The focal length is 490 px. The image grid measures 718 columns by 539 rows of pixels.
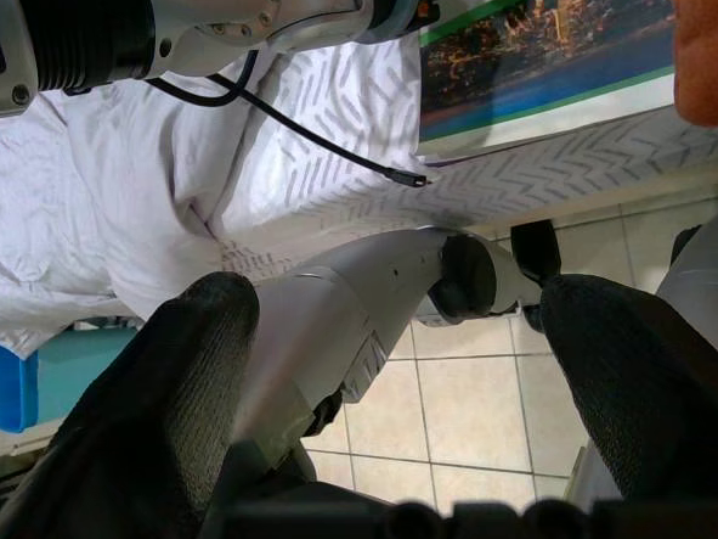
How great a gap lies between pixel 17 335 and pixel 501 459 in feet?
3.141

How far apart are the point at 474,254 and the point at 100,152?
0.399 meters

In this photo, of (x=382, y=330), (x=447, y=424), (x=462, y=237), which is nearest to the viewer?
(x=382, y=330)

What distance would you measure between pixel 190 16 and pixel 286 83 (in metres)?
0.244

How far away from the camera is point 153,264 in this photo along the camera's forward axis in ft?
1.756

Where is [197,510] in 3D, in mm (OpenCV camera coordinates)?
(-23, 35, 72)

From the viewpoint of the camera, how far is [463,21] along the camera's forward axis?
319 mm

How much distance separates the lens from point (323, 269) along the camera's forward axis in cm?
31.0

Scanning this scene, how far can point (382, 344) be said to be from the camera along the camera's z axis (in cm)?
31.9

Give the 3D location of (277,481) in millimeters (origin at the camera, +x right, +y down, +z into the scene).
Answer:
(-36, 94, 221)

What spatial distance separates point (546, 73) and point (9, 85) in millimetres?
264

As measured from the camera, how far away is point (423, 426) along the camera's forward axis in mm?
913

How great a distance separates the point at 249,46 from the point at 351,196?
0.221m

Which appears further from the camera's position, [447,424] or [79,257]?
[447,424]

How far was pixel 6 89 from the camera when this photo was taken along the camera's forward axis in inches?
6.37

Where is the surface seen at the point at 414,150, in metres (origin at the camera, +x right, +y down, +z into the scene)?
(0.042, -0.090, 0.367)

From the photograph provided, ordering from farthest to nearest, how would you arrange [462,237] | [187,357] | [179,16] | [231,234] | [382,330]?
[231,234]
[462,237]
[382,330]
[179,16]
[187,357]

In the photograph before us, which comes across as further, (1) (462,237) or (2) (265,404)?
(1) (462,237)

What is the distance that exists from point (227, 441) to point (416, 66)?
1.051 feet

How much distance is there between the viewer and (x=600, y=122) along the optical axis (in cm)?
27.7

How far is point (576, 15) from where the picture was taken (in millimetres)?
272

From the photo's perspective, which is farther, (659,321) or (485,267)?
(485,267)

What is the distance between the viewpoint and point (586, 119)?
277 millimetres
